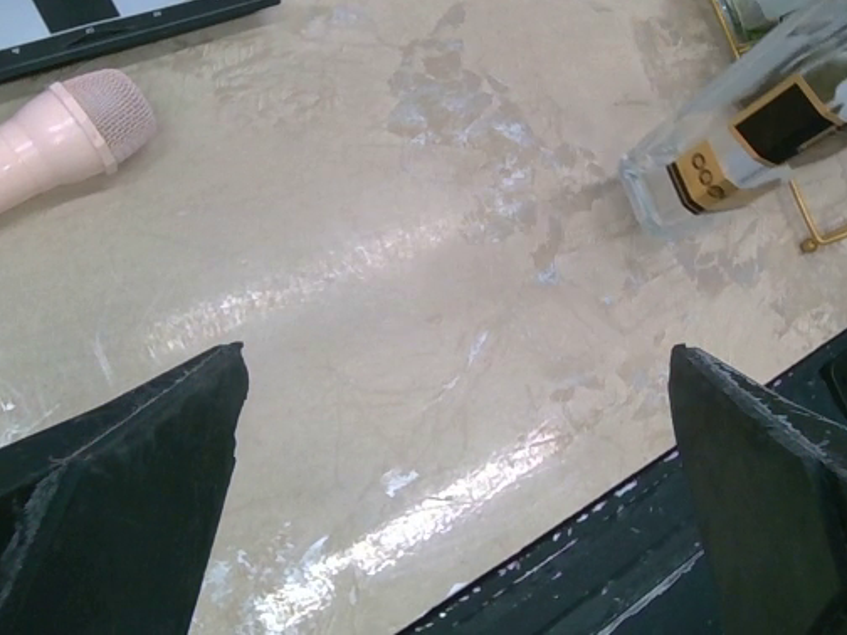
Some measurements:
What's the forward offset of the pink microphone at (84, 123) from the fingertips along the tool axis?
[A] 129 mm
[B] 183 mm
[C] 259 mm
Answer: [B] 183 mm
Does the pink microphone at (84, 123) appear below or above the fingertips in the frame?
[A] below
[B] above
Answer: [B] above
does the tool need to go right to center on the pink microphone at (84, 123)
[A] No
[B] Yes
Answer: [A] No
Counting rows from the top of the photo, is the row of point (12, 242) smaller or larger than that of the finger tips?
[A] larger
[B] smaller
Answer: [B] smaller
